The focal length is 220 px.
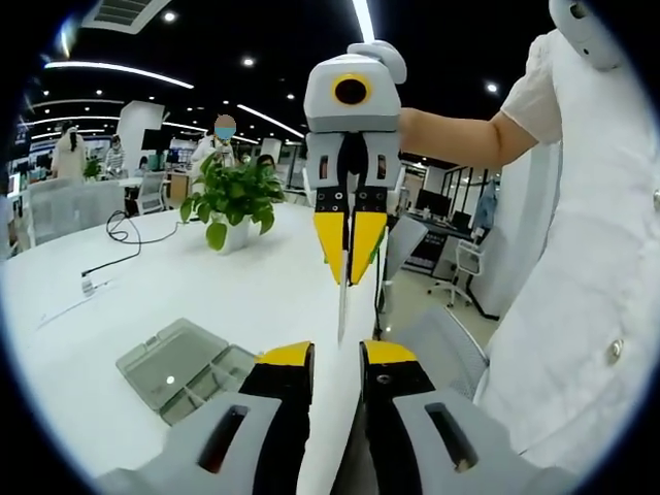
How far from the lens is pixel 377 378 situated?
73mm

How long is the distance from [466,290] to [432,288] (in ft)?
1.66

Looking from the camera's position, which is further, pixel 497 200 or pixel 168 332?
pixel 497 200

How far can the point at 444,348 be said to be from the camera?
233 millimetres

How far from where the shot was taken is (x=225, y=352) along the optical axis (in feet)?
0.83

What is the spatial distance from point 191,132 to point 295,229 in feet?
18.16

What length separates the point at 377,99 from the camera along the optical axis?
13.5cm

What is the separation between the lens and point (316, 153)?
0.17 meters

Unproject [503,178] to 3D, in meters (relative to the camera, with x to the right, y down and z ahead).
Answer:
(2.120, -0.850, 2.030)

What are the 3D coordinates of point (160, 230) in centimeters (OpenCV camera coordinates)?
(-72.6, -6.7, 68.7)

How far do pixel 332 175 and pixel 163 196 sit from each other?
339.1 cm

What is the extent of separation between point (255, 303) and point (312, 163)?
0.38 m

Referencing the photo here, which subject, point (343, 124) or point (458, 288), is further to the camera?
point (458, 288)

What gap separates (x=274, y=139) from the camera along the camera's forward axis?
16.679ft

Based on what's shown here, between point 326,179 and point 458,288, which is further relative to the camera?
point 458,288

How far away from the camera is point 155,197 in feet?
6.84

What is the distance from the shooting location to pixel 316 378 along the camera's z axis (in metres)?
0.29

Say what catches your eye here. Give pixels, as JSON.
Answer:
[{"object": "clear divider", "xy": [341, 311]}]
